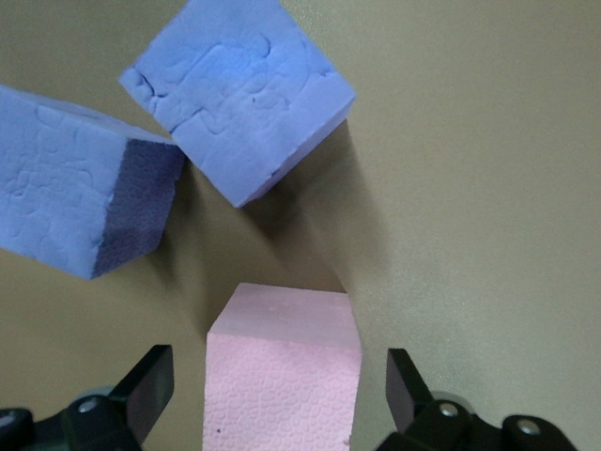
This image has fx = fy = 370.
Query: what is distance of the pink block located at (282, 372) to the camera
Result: Approximately 139 millimeters
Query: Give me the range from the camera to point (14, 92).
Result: Approximately 133 millimeters
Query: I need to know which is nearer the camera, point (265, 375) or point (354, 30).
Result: Point (265, 375)
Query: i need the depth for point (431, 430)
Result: Approximately 94 millimeters
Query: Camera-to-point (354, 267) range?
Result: Approximately 195 millimeters
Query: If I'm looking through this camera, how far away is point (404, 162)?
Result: Approximately 184 millimeters
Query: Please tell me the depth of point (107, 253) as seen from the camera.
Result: Approximately 145 millimeters
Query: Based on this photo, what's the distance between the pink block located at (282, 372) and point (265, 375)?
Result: Approximately 7 millimeters
